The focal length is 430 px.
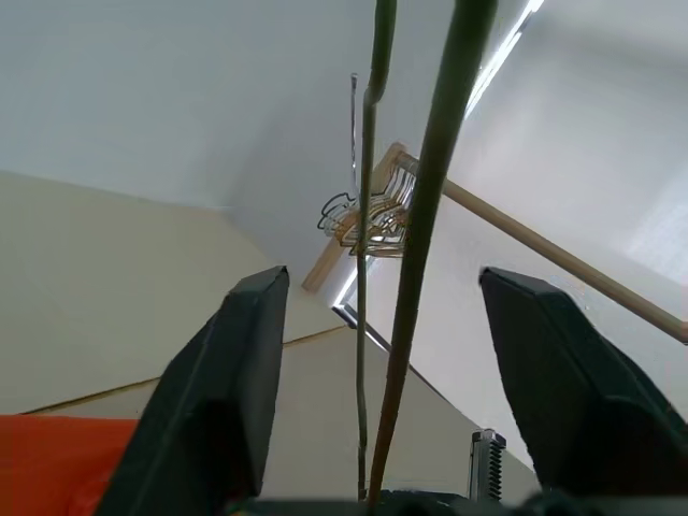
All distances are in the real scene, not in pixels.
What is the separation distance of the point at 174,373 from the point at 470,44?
2.69 inches

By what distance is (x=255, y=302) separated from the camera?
77mm

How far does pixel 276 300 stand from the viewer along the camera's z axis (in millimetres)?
88

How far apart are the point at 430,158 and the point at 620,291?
0.75 m

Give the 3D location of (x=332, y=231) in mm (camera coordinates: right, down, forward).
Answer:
(-19, -49, 722)

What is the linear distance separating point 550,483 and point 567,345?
0.03 meters

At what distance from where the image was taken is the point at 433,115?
6.5 centimetres

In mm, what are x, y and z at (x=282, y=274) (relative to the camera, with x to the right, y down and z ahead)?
(-14, 3, 95)

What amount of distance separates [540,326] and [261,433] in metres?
0.05

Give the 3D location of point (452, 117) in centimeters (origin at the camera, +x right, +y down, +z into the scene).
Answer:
(1.7, -2.2, 6.5)

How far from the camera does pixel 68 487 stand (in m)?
0.21

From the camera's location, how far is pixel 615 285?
2.247 feet

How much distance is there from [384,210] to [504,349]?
720 mm

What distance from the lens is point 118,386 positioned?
0.36 meters

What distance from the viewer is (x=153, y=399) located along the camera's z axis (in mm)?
64

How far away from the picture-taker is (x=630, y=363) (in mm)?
65

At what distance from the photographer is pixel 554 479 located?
71 millimetres
